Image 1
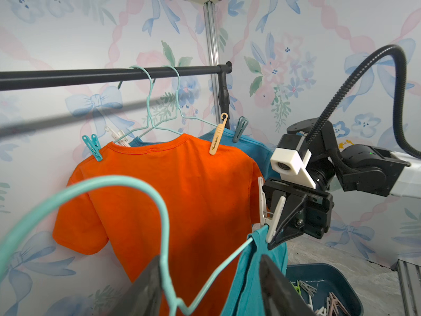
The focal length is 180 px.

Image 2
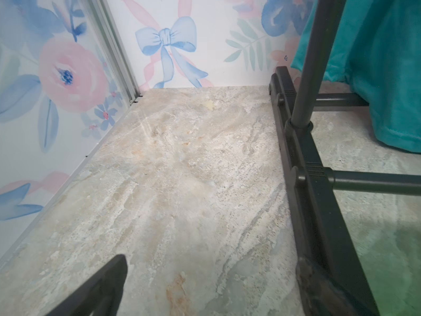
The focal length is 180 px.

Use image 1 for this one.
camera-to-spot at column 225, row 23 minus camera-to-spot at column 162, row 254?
25.0 inches.

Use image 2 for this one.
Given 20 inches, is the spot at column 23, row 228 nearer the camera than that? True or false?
True.

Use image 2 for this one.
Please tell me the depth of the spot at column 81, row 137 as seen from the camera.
14.1 inches.

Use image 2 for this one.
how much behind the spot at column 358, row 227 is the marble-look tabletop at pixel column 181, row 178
2.9 inches.

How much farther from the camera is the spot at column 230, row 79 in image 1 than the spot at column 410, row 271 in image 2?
26.4 inches.

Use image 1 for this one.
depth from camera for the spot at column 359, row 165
11.0 inches.

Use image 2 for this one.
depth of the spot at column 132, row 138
12.7 inches.

